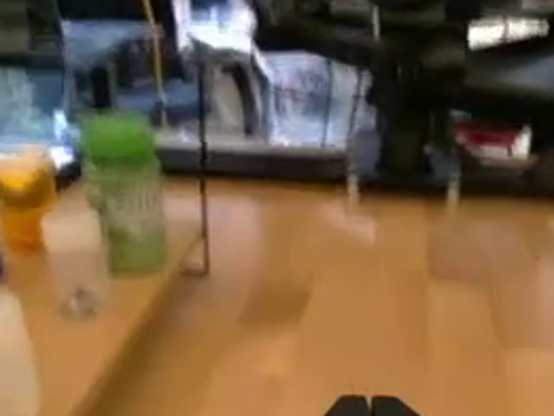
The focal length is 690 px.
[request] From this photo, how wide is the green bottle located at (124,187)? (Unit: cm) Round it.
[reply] Around 5 centimeters, I'd say.
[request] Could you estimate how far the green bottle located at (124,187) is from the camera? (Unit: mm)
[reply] It's roughly 455 millimeters from the lens.
